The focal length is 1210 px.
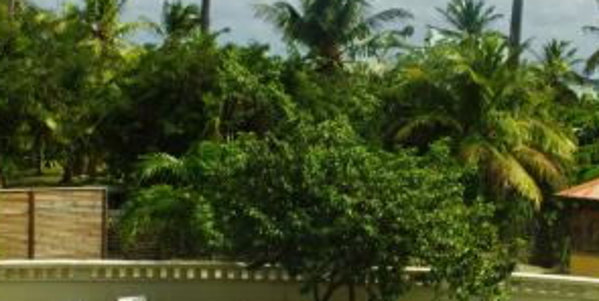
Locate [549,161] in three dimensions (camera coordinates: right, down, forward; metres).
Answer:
(4.79, 0.21, 23.14)

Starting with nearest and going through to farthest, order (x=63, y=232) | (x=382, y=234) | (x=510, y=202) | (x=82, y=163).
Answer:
(x=382, y=234) → (x=63, y=232) → (x=510, y=202) → (x=82, y=163)

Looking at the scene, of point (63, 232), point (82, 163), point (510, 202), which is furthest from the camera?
point (82, 163)

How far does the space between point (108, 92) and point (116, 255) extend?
878cm

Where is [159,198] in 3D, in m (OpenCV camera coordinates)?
(-2.31, 0.78, 20.04)

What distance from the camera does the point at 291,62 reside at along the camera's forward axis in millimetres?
28873

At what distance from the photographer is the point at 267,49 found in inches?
1131

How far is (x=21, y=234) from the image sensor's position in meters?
19.2

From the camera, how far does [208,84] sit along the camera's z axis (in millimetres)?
27043

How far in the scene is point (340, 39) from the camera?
3491 cm

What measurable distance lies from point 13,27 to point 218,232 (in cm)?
966

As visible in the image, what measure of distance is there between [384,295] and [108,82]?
46.5 ft

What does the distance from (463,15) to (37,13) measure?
29.9 metres

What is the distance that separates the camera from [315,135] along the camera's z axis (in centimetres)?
1762

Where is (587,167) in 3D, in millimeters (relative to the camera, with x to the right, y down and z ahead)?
(7468, 447, 31210)

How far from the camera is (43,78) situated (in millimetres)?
26345

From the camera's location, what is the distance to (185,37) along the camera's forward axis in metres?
30.0

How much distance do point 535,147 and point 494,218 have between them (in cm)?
161

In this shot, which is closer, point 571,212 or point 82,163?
point 571,212

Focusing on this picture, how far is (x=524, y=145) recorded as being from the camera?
2289 centimetres

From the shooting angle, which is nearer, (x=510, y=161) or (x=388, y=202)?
(x=388, y=202)

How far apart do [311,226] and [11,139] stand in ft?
36.5

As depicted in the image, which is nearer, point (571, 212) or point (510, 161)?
point (510, 161)
